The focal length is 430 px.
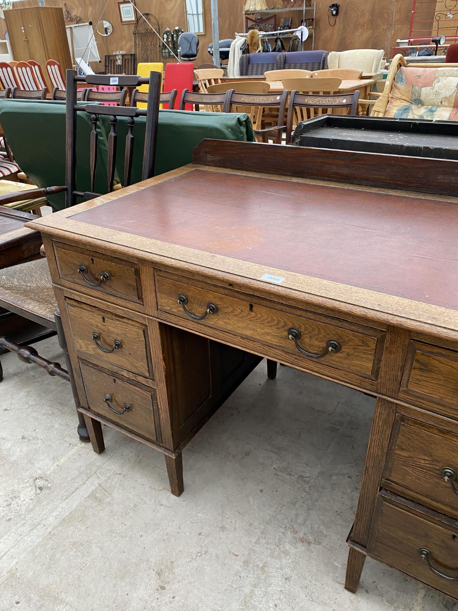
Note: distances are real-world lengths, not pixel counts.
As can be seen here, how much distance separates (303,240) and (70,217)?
0.60 meters

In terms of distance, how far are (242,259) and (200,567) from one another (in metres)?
0.85

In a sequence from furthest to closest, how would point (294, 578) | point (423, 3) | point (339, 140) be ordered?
point (423, 3)
point (339, 140)
point (294, 578)

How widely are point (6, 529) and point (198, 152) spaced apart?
4.28 feet

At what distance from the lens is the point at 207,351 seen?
51.2 inches

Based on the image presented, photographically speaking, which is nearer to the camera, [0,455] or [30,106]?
[0,455]

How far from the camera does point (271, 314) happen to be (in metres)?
0.82

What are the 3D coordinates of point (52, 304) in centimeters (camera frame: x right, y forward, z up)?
(-61, 147, 0)

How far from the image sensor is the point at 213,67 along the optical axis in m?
6.39

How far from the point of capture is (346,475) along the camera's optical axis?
4.58ft

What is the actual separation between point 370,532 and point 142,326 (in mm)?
707

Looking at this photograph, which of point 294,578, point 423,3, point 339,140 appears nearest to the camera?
point 294,578

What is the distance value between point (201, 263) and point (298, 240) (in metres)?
0.22

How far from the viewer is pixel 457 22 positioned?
7000 millimetres

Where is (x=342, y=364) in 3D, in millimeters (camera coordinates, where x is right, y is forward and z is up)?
(209, 788, -109)

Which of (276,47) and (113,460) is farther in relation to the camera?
(276,47)

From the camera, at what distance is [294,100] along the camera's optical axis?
8.79ft

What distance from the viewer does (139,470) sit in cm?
143

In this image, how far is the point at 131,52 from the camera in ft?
34.6

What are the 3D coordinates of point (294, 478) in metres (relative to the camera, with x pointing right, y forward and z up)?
(0.21, 1.39, -0.56)

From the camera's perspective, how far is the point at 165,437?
1.22 metres

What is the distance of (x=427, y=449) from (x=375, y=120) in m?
1.26
